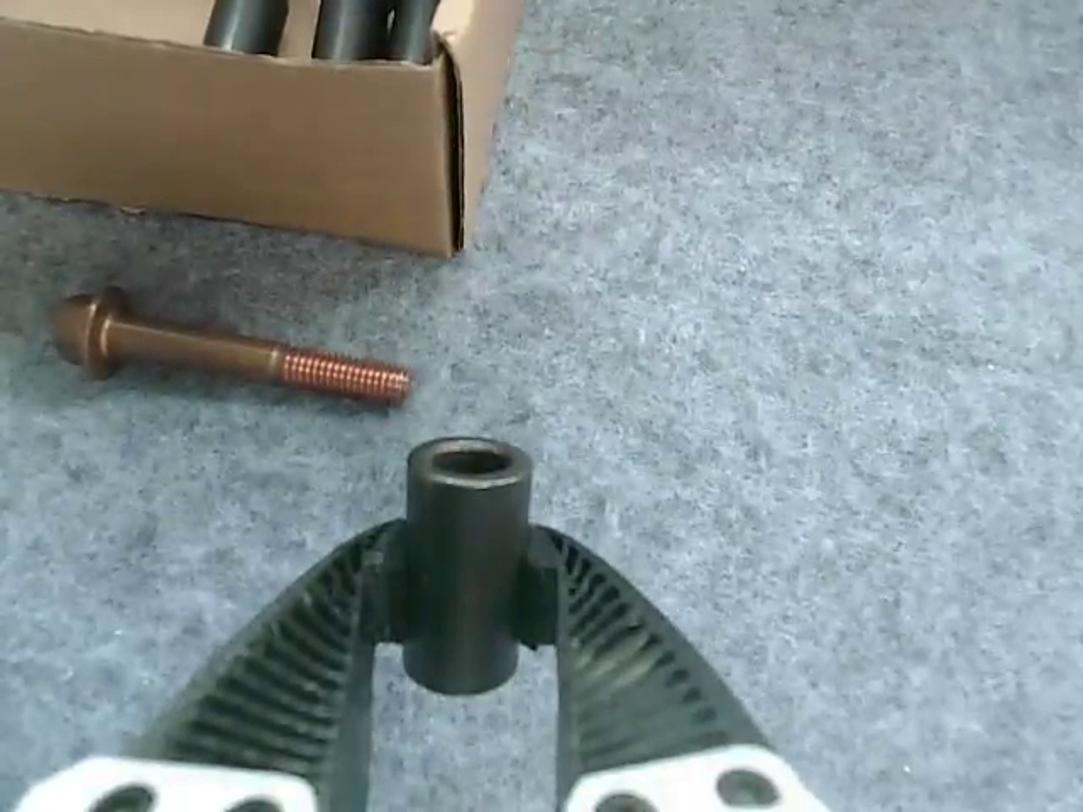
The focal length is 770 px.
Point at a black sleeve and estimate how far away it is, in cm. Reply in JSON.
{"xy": [464, 559], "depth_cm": 11.0}
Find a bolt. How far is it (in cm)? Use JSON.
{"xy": [229, 354], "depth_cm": 16.3}
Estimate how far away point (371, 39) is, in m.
0.19
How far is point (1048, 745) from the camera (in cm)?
15.2
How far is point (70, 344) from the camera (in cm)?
15.8
